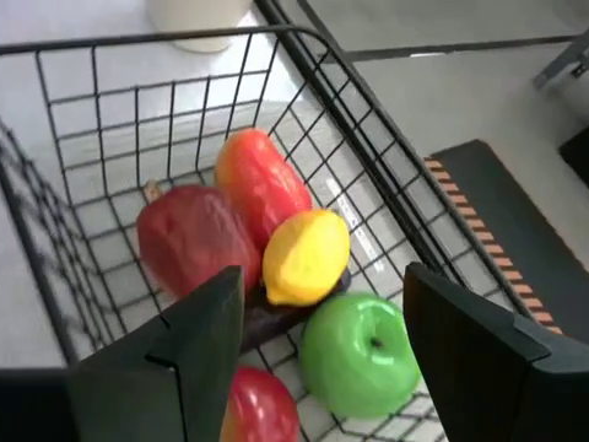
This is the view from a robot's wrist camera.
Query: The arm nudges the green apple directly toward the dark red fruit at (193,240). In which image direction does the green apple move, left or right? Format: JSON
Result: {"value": "left"}
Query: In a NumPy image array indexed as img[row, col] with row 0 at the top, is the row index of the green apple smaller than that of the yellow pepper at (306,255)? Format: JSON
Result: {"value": "no"}
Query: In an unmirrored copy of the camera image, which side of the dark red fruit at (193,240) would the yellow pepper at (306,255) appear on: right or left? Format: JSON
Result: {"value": "right"}
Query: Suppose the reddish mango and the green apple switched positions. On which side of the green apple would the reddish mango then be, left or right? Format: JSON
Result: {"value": "right"}
